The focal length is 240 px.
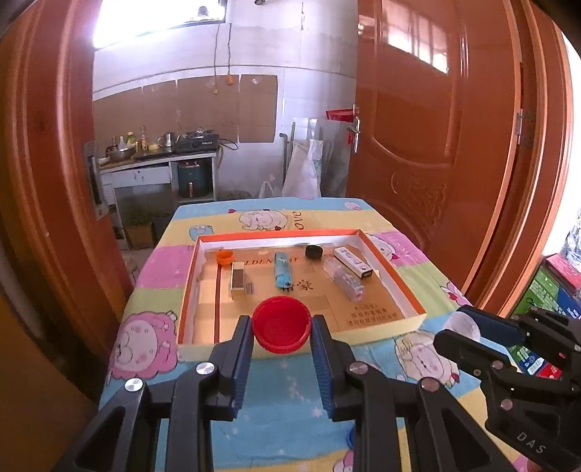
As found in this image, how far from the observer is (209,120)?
189.1 cm

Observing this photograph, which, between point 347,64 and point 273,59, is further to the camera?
point 347,64

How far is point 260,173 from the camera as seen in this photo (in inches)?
86.14

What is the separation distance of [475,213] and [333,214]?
0.412 meters

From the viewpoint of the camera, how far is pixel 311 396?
19.6cm

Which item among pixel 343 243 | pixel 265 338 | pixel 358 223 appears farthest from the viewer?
pixel 358 223

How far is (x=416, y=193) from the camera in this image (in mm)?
760

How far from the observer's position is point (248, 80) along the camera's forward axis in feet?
5.909

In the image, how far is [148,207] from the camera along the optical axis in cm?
183.7

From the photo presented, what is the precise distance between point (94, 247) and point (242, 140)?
2042 millimetres

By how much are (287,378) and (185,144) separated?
170.2 cm

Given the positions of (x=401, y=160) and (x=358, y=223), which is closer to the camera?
(x=358, y=223)

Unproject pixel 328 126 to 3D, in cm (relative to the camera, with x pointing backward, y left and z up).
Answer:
(-213.2, -36.9, 106.4)

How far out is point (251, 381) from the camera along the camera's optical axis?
0.677ft

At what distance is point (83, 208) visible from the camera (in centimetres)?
19.9

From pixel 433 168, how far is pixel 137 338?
0.857 m

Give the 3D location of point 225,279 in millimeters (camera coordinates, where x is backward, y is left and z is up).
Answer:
(-342, 96, -63)

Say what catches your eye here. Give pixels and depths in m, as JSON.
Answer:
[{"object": "shallow cardboard tray", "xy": [411, 296], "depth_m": 0.297}, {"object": "round red plastic cap", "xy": [281, 324], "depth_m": 0.123}]
